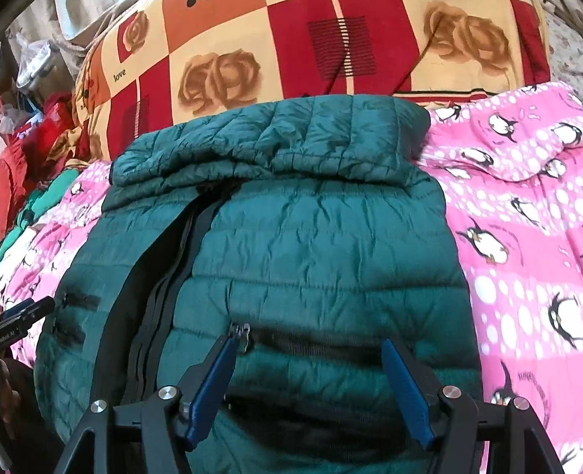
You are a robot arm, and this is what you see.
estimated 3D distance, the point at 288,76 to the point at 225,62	144 mm
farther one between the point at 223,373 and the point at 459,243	the point at 459,243
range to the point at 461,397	56 mm
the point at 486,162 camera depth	258 mm
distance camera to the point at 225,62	433 mm
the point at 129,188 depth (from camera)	305 mm
